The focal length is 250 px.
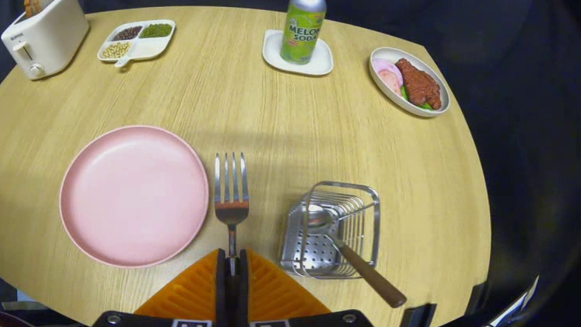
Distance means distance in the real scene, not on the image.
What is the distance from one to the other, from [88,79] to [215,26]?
29.9 cm

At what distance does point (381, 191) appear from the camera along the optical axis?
0.347m

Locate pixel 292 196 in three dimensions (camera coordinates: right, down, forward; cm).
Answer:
(0.4, 4.8, 31.9)

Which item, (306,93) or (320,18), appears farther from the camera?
(306,93)

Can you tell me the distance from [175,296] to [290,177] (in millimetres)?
252

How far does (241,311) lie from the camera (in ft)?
0.267

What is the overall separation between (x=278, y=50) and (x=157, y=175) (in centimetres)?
34.0

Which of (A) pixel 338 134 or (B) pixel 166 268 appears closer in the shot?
(B) pixel 166 268

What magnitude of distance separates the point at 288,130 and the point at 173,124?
16.5 centimetres

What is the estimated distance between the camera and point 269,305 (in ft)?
0.292

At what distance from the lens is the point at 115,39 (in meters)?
0.375

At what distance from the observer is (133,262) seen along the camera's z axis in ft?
0.735

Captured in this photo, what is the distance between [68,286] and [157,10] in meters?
0.698

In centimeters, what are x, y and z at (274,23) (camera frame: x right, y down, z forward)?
(-2.0, -36.1, 49.8)

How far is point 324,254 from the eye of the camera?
28.9cm

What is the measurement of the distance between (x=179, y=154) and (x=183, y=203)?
0.242ft

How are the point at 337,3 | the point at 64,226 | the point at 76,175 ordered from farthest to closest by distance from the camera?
the point at 337,3 → the point at 76,175 → the point at 64,226

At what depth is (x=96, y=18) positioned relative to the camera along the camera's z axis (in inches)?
16.71

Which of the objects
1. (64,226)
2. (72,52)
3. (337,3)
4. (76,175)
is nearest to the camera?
(64,226)

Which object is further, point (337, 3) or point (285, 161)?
point (337, 3)

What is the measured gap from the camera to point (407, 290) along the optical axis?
11.14 inches

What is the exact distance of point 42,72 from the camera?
28.7 centimetres

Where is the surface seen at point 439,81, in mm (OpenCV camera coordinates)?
(346, -195, 469)
